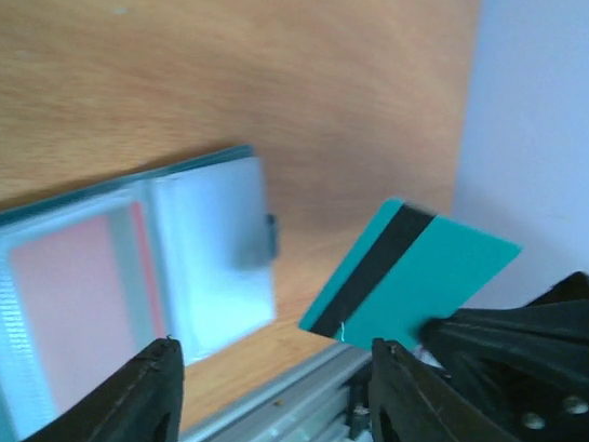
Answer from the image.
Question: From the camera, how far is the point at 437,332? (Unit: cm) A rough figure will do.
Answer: 18 cm

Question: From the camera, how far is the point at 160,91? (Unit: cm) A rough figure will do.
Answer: 18 cm

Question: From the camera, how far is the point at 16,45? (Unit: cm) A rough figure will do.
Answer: 13 cm

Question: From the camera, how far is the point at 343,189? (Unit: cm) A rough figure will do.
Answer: 35 cm

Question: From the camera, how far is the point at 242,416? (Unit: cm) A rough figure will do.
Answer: 29 cm

